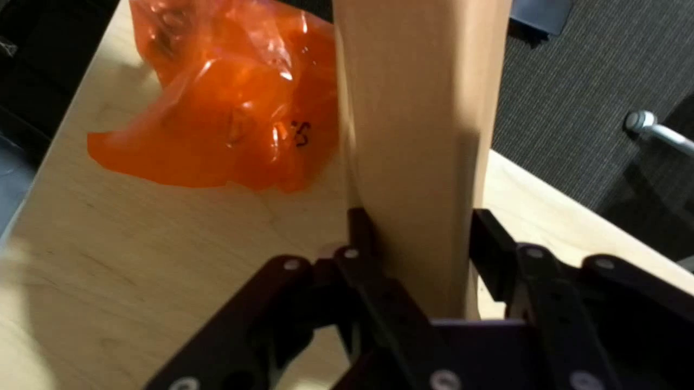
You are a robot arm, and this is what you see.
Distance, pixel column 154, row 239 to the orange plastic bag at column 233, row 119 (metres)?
0.096 m

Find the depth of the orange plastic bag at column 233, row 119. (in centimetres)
20.4 cm

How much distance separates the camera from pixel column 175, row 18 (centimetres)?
21.8 cm

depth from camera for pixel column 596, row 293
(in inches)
4.5 in

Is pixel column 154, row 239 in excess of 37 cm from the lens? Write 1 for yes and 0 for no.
0

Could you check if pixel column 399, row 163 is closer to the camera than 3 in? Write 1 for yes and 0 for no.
0

